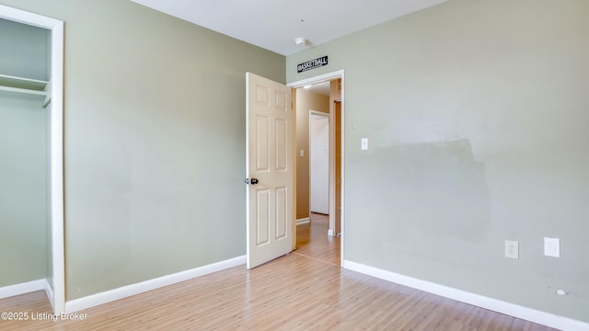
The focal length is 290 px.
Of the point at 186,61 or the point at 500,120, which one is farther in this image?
the point at 186,61

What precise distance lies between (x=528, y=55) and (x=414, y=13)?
3.20 feet

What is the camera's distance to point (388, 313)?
7.20ft

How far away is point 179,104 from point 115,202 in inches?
40.2

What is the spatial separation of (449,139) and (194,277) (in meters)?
2.64

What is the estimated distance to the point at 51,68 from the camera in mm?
2111

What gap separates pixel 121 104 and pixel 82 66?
0.36 m

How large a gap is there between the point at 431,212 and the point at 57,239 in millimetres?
2914

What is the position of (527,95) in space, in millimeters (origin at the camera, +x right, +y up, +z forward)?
(1655, 499, 2082)

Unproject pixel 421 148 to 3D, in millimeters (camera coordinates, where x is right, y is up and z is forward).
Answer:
(1116, 150, 2590)

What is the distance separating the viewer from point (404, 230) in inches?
106

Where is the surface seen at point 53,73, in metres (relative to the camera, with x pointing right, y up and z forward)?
(-1.72, 0.66, 2.10)

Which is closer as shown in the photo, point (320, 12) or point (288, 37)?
point (320, 12)

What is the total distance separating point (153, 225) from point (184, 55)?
5.26ft

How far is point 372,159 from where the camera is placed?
291 cm

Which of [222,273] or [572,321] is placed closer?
[572,321]

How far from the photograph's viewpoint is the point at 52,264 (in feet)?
7.01

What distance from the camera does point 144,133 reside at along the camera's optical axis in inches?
100

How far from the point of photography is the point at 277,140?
3391 millimetres

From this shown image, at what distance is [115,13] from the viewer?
7.76 feet

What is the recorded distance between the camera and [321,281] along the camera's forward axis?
2.76 meters
